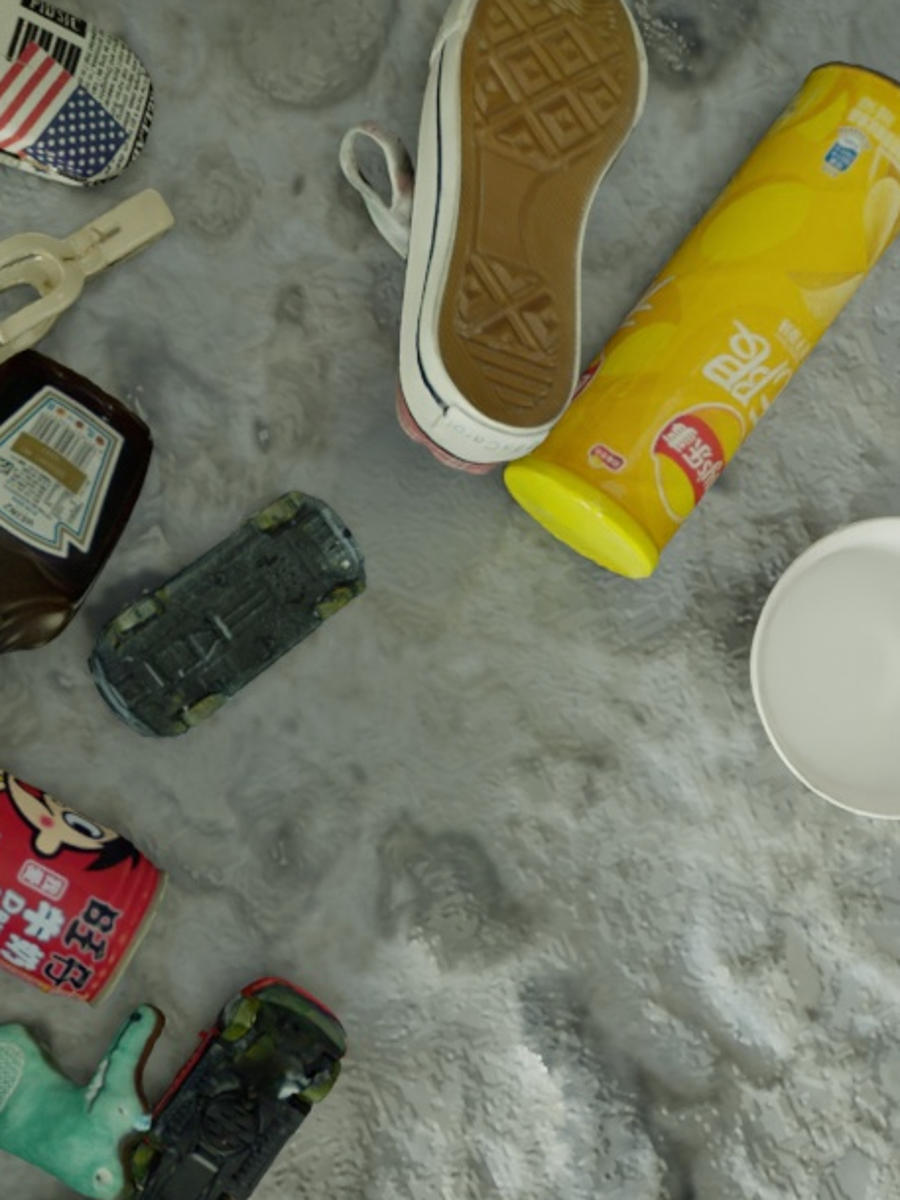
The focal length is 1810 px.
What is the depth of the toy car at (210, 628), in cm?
72.2
